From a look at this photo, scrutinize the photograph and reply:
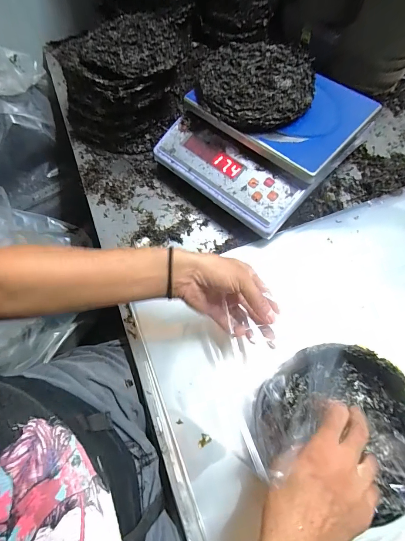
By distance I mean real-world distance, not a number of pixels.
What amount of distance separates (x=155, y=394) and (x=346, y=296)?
331mm

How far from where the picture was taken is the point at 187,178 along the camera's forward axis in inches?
21.71

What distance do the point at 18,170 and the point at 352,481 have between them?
0.976m

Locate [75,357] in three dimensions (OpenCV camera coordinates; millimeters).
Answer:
(-204, 140, 491)

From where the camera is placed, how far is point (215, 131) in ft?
1.766

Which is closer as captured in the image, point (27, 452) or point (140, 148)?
point (27, 452)

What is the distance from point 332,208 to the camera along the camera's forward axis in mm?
552

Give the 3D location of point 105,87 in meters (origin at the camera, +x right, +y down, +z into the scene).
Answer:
(-0.170, -0.319, 0.536)

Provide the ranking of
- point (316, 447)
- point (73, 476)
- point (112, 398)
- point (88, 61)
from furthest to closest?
point (88, 61)
point (112, 398)
point (316, 447)
point (73, 476)

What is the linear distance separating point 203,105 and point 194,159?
0.087m

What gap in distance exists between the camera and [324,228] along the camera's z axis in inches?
20.77

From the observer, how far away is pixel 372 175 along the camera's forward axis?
1.946 feet

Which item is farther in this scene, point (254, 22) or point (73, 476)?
point (254, 22)

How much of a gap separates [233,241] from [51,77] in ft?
2.309

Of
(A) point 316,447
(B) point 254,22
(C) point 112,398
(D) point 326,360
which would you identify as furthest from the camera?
(B) point 254,22

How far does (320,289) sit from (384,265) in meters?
0.113

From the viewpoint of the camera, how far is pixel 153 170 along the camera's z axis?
0.606 m

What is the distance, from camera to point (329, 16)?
70.9 cm

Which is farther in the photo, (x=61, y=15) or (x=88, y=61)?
(x=61, y=15)

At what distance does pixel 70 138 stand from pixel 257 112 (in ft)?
1.371

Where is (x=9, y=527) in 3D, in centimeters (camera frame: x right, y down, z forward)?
(-11.8, 15.6, 18.7)

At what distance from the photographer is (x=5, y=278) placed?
31.7 centimetres

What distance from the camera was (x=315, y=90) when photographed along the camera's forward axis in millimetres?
507
